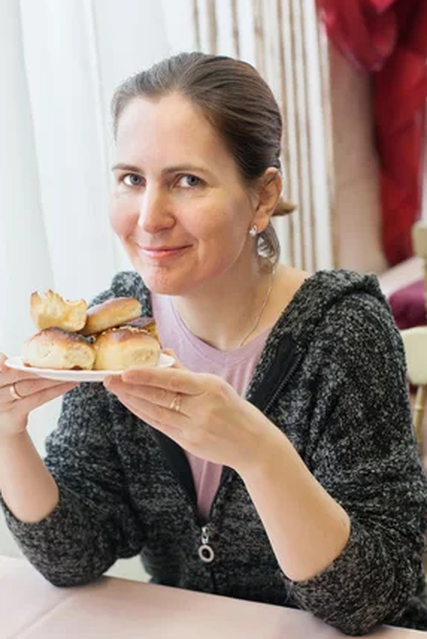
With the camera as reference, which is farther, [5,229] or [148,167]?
[5,229]

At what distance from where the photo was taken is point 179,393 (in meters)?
1.02

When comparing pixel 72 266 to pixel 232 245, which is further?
pixel 72 266

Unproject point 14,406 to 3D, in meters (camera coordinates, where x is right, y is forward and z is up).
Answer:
(-0.20, 1.17, -0.09)

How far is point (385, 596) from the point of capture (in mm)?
1148

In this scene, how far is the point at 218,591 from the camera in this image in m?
1.37

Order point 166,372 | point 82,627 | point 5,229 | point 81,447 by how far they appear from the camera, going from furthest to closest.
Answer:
point 5,229 > point 81,447 > point 82,627 > point 166,372

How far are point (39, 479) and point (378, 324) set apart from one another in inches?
16.3

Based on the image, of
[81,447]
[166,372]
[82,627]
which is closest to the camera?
[166,372]

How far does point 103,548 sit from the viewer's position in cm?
131

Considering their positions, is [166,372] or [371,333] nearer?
[166,372]

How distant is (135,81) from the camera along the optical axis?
1.30 metres

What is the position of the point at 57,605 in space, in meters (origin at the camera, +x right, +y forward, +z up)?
(-0.17, 1.23, -0.31)

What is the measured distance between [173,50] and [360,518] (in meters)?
1.18

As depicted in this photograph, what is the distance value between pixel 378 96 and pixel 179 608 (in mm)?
2532

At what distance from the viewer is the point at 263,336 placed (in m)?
1.35

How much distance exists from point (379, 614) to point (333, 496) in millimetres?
141

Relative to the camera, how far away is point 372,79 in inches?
139

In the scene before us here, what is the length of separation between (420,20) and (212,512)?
2.36 m

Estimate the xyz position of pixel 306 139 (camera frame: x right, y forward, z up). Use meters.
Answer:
(0.23, 2.85, 0.44)

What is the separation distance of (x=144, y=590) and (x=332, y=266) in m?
1.82

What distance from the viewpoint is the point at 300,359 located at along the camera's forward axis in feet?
4.26

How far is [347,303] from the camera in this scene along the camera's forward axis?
1324 millimetres
